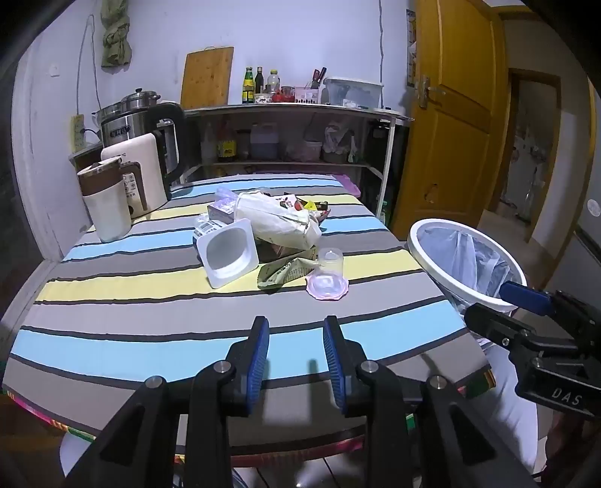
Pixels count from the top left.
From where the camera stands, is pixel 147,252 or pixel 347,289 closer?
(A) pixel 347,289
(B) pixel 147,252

A

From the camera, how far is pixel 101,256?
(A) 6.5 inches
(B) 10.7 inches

B

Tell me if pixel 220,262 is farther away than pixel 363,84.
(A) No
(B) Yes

A

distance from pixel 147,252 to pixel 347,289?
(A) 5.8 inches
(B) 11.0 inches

B

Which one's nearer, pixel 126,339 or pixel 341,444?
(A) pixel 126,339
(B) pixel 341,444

B

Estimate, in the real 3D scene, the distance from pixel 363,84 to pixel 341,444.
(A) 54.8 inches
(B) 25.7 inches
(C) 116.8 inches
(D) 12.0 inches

A

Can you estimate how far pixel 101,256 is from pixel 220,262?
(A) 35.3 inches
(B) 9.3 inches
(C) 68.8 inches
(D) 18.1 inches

B

